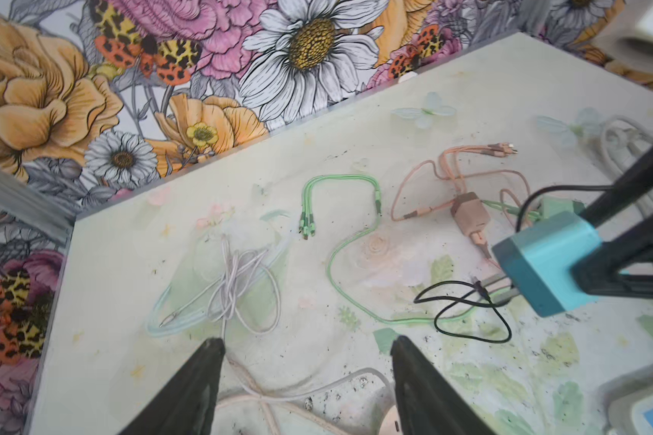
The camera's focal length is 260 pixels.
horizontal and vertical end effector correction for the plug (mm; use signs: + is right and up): (+131, +1)
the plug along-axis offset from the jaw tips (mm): 50
